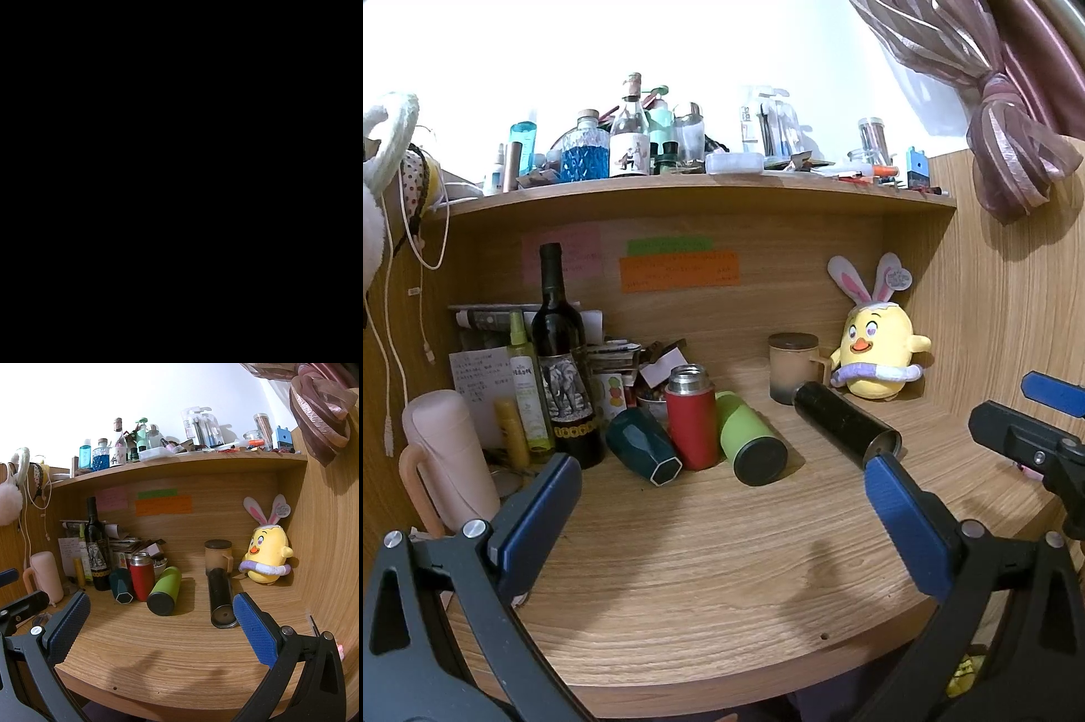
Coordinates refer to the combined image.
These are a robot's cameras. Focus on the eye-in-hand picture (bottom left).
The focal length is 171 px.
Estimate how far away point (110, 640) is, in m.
0.298
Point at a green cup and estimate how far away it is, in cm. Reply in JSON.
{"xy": [165, 590], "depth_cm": 37.2}
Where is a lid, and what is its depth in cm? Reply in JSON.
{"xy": [218, 543], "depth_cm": 51.6}
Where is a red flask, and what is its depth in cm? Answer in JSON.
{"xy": [142, 575], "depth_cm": 42.2}
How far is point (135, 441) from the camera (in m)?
0.485
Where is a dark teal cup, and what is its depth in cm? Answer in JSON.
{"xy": [121, 588], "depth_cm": 42.8}
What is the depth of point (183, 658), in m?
0.245
